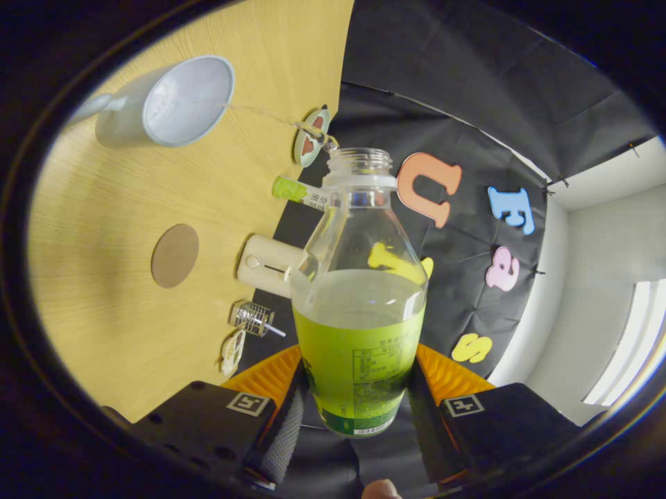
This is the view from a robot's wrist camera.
distance from camera to the bottle at pixel column 359, row 304 (meters): 0.084
distance from camera to the point at column 227, row 136 (meters): 0.321
depth at the round brown coaster at pixel column 175, row 255 (meters): 0.314
the point at column 204, row 140 observed depth (meters): 0.267
the point at column 324, row 405 z-depth (meters): 0.107
the point at column 546, row 272 depth from viewpoint (meters): 0.931
depth gap the point at column 522, row 344 vs the point at column 512, row 156 (meters): 0.155
